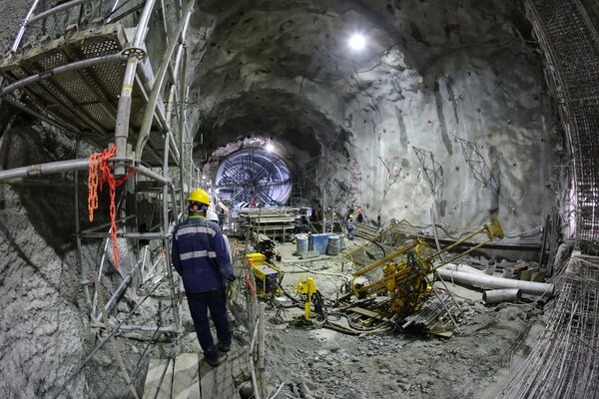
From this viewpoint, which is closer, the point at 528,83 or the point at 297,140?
the point at 528,83

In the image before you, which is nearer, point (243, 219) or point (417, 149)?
point (417, 149)

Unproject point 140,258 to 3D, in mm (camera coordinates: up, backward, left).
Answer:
(-976, -5062, 2615)

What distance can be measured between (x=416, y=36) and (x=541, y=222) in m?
6.51

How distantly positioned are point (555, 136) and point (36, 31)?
9642mm

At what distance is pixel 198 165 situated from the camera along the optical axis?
1617 cm

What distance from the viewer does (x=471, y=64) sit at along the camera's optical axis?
8.97 m

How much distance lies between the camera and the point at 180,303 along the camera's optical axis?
11.8 feet

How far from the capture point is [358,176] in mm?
14398

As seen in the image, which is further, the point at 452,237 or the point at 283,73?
the point at 283,73

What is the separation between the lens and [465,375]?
353 cm

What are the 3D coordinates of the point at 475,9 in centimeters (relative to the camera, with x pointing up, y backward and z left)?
(488, -790, -452)

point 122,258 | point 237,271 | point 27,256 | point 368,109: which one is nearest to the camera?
point 27,256

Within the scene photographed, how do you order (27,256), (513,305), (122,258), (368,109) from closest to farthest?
(27,256) → (122,258) → (513,305) → (368,109)

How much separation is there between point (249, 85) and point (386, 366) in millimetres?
12010

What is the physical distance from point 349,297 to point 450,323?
6.46 ft

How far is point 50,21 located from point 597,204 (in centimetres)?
881

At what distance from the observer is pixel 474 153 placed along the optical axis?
9.23m

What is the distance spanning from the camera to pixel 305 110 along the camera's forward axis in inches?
598

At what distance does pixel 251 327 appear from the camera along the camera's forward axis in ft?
10.9

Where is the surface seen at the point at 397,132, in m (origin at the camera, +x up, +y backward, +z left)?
(2.65, -12.14, -3.87)

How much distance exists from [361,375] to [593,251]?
5447 mm

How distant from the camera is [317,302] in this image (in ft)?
18.6
